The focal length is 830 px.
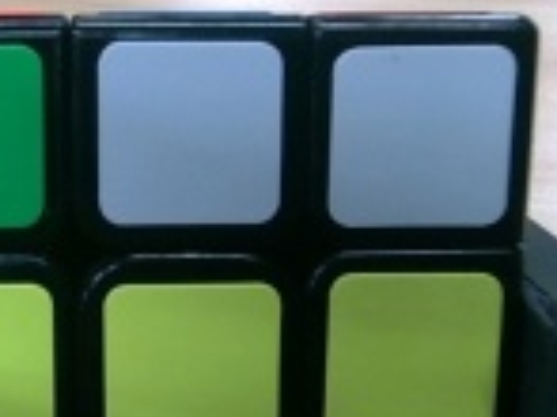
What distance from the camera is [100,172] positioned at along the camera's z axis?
0.239 feet

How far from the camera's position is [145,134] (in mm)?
73

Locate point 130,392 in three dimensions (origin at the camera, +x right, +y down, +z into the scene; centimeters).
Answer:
(-1.4, 1.7, 7.7)

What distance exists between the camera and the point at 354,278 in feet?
0.26

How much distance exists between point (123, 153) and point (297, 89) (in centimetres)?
1.7

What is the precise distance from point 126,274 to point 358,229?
0.84 inches

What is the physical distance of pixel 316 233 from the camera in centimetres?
7.8

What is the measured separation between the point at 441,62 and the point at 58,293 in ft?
0.13

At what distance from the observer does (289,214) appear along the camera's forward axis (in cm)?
7.7

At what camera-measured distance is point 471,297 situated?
8.3 cm

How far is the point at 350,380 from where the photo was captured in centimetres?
8.1

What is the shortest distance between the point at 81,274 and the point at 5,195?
10 millimetres

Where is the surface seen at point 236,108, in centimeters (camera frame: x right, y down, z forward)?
(-0.4, -0.9, 7.5)

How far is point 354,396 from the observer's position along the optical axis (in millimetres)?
81

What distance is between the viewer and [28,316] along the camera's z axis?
0.239ft

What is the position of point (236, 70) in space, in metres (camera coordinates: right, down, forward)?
(-0.004, -0.012, 0.074)

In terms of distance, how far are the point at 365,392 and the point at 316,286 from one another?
1.1 centimetres
